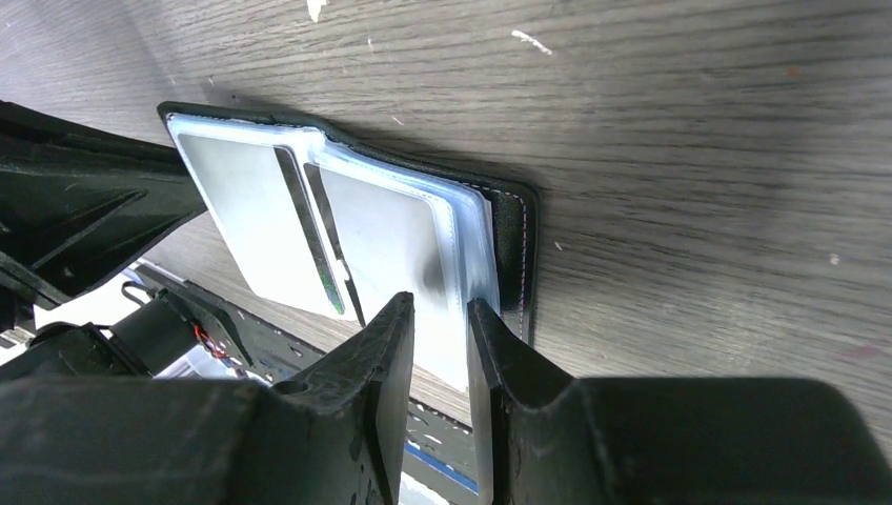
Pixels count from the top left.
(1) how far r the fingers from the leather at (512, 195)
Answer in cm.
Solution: 4.9
